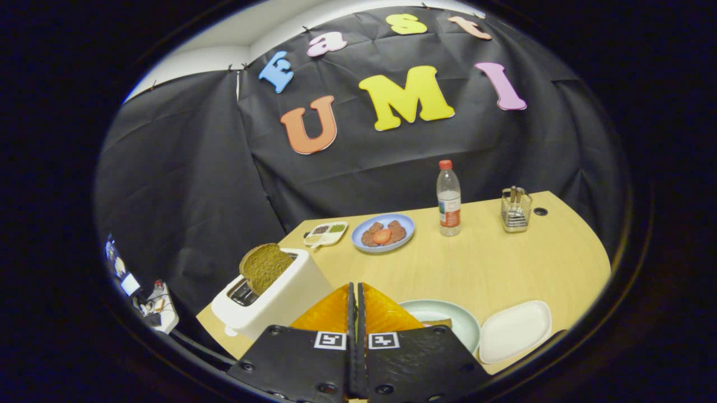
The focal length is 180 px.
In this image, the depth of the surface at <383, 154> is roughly 784mm.
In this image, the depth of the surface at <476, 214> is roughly 536mm.
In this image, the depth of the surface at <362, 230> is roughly 625mm.
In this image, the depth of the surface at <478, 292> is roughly 259mm.
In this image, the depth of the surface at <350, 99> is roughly 705mm.
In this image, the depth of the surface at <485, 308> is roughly 213mm.
